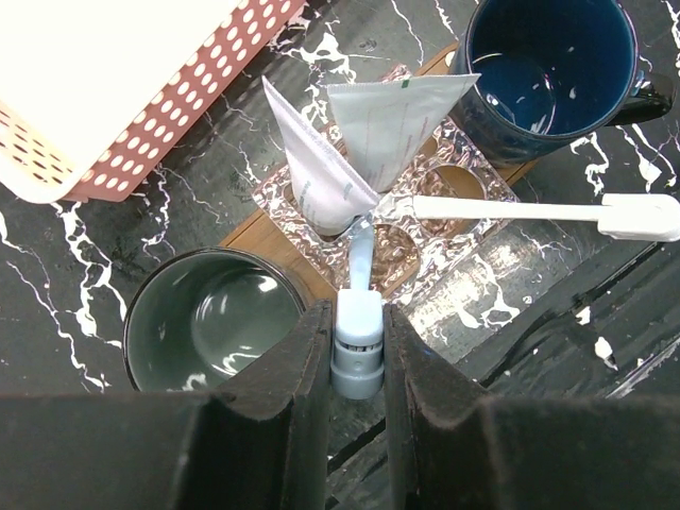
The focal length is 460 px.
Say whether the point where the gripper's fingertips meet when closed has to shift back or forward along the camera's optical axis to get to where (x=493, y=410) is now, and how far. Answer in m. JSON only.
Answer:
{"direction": "back", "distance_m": 0.117}

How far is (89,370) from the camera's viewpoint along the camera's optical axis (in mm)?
333

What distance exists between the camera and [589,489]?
2.9 cm

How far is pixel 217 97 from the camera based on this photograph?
1.082ft

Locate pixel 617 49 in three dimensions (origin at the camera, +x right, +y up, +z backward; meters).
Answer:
(0.145, 0.107, -0.230)

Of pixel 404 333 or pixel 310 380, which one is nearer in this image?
pixel 310 380

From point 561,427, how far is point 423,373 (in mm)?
57

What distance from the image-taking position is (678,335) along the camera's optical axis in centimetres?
33.2

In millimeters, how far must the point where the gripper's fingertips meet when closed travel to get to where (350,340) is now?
28

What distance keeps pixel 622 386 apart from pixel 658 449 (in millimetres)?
367

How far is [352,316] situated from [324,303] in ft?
0.057

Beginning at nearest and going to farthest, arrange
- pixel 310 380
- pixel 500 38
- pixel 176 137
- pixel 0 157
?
pixel 310 380, pixel 0 157, pixel 500 38, pixel 176 137

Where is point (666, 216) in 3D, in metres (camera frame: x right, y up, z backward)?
(0.120, 0.014, -0.161)

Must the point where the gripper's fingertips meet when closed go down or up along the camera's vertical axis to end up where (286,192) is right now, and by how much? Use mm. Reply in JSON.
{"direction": "up", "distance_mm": 49}

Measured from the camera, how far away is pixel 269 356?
100 millimetres

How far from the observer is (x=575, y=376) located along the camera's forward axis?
33.3 cm

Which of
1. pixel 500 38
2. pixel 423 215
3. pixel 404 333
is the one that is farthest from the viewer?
pixel 500 38

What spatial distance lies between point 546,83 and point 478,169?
121 millimetres

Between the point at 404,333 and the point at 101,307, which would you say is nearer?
the point at 404,333

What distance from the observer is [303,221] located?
226mm

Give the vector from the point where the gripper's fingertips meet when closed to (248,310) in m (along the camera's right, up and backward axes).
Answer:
(-0.065, -0.017, -0.152)

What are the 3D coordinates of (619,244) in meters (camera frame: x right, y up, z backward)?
(0.213, 0.008, -0.336)

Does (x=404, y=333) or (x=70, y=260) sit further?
(x=70, y=260)

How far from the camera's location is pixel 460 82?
146 mm

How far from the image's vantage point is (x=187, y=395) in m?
0.035

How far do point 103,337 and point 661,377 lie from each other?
412 mm

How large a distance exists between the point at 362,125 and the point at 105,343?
0.266 metres
